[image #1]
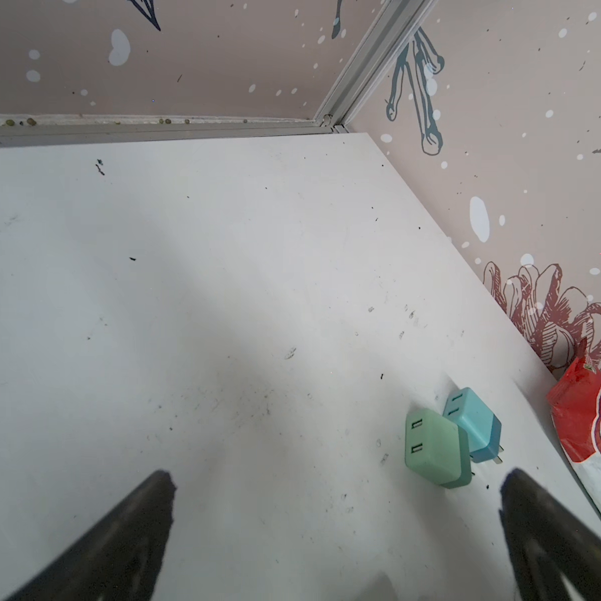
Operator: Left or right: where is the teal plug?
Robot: right
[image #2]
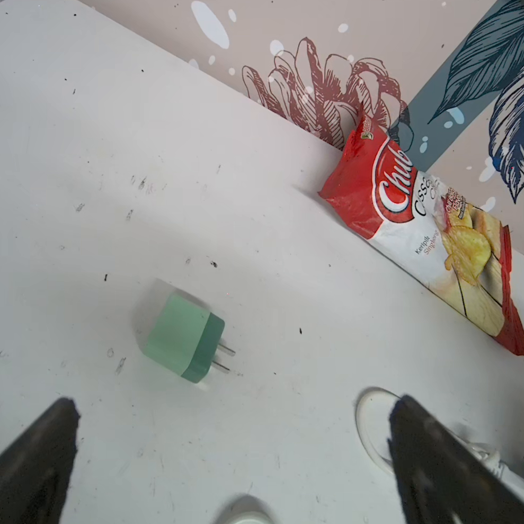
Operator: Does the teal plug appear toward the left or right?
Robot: left
